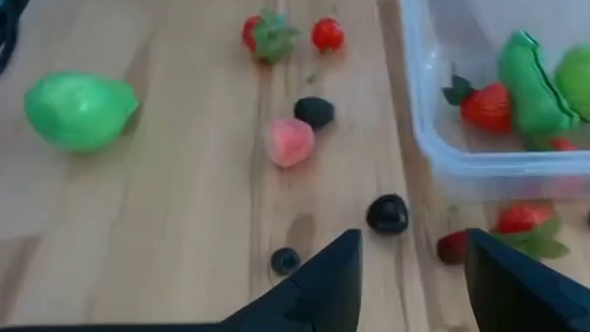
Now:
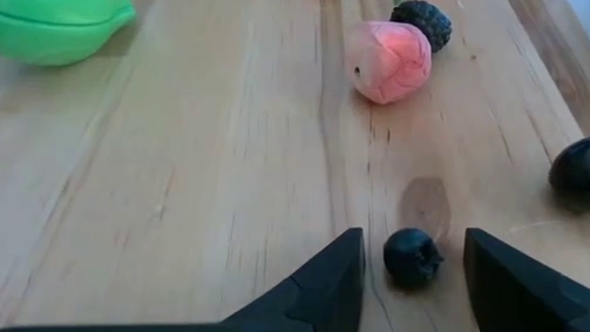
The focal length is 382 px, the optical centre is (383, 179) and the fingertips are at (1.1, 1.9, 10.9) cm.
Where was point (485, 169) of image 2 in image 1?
[338, 208]
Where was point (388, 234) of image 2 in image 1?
[275, 250]
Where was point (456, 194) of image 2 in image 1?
[320, 223]
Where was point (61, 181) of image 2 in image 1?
[107, 223]
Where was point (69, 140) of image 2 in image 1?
[107, 198]
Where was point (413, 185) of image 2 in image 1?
[297, 219]
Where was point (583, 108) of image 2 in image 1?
[411, 164]
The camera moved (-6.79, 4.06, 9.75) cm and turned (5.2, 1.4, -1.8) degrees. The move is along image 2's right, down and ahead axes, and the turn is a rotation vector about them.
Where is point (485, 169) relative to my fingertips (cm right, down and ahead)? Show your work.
Match in image 1: (338, 208)
Lens distortion: small
Corrected for the turn = (338, 208) rotated by (-5.2, -1.4, 1.8) degrees = (327, 242)
Parallax in x = 327 - 485 = -158 px
Pixels from centre = 327 - 383 = -56 px
Depth = (focal length · move right - pixels from centre · move ahead) / parallax = (382 · (-6.79) - (-56) · 9.75) / (-158) = (-2593.78 - (-546)) / (-158) = -2047.78 / (-158) = 13.0 cm
Right of the camera = (x - centre x) · depth / focal length = (485 - 383) · 13.0 / 382 = 3.5 cm
Down from the camera = (y - centre y) · depth / focal length = (169 - 179) · 13.0 / 382 = -0.3 cm
Offset = (right, down, depth) - fingertips = (3.5, -0.3, 13.0) - (1.1, 1.9, 10.9) = (2.4, -2.2, 2.1) cm
Is that point where the fingertips would close? no
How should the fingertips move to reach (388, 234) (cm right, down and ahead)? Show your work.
Match in image 1: (275, 250)
Lens distortion: small
Corrected for the turn = (275, 250) rotated by (-5.2, -1.4, 1.8) degrees = (260, 284)
Parallax in x = 260 - 388 = -128 px
Pixels from centre = 260 - 383 = -123 px
Depth = (focal length · move right - pixels from centre · move ahead) / parallax = (382 · (-6.79) - (-123) · 9.75) / (-128) = (-2593.78 - (-1199.25)) / (-128) = -1394.53 / (-128) = 10.9 cm
Right of the camera = (x - centre x) · depth / focal length = (388 - 383) · 10.9 / 382 = 0.1 cm
Down from the camera = (y - centre y) · depth / focal length = (234 - 179) · 10.9 / 382 = 1.6 cm
Offset = (right, down, depth) - fingertips = (0.1, 1.6, 10.9) - (1.1, 1.9, 10.9) = (-1.0, -0.3, 0.0) cm
Is that point where the fingertips would close? yes
